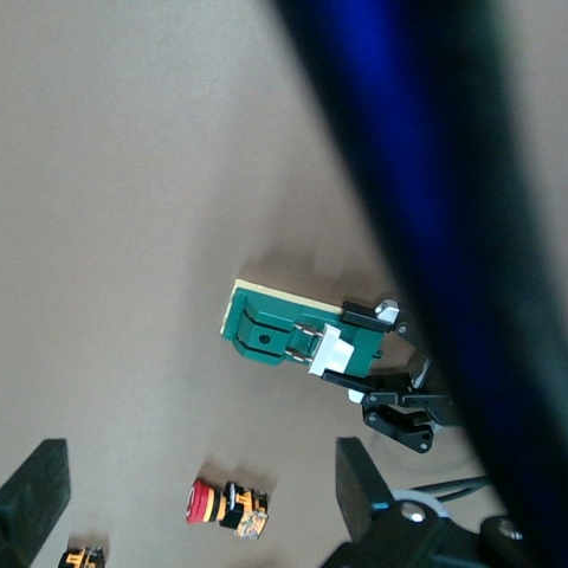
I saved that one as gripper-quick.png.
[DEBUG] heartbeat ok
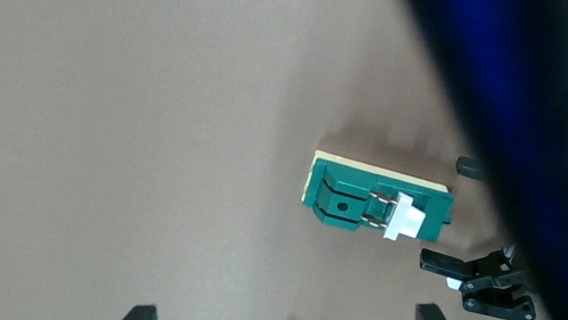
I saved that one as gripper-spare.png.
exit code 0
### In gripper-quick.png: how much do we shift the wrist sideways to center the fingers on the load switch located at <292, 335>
Right by 5.7 centimetres

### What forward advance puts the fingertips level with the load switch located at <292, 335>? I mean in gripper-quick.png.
17.9 centimetres

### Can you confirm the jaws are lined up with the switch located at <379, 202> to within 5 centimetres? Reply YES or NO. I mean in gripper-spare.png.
NO

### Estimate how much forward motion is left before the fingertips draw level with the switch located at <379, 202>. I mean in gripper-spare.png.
19.2 centimetres

